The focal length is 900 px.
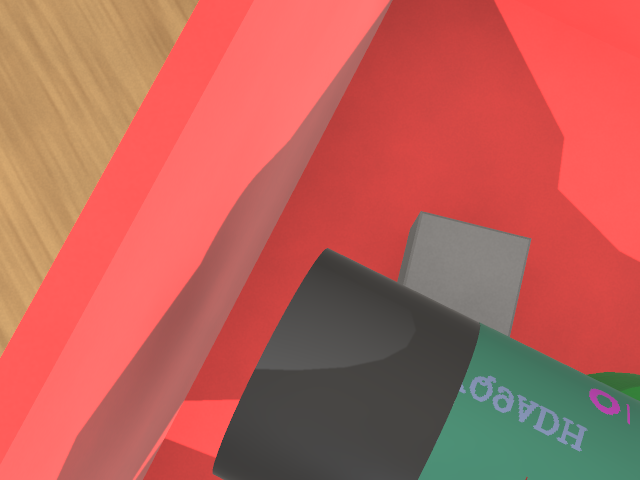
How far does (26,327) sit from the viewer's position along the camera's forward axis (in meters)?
0.14

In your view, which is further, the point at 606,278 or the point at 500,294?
the point at 606,278

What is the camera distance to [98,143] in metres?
0.32

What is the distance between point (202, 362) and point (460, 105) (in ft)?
0.41

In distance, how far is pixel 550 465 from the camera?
183 mm

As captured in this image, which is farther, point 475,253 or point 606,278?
point 606,278

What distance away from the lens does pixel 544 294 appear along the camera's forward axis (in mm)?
308

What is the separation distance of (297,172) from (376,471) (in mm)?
136

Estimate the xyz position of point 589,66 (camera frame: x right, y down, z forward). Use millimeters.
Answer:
(96, -62, 320)

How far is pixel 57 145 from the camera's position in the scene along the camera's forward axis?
31.8 centimetres

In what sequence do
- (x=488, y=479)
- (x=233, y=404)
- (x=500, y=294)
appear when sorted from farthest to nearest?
(x=233, y=404)
(x=500, y=294)
(x=488, y=479)

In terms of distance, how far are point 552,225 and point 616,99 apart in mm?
51

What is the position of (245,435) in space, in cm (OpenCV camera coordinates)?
(-1.6, 4.1, 19.0)

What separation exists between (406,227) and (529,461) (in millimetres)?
138

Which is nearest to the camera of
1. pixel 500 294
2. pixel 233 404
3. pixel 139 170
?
pixel 139 170

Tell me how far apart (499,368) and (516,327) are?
0.380 ft

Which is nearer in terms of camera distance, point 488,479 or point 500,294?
point 488,479

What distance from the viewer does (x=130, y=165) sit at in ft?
0.47

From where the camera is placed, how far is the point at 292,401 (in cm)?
18.6

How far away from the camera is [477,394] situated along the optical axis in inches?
7.40

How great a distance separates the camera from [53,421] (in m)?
0.15

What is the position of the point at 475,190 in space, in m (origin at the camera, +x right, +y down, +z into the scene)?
(0.054, -0.017, 0.313)

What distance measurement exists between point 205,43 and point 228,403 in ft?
0.58
